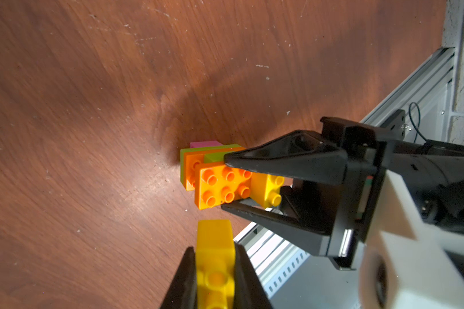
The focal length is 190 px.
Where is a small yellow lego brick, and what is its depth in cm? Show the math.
Pixel: (215, 248)
Edge pixels: (195, 264), (234, 264)
Apparent size = 234 - 195 = 39 px
Real size: about 1.4 cm
Distance from the camera = focal length * real size / apparent size = 190 * 1.4 / 39 = 6.8 cm
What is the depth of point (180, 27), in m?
0.17
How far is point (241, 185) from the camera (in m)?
0.16
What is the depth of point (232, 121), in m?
0.22
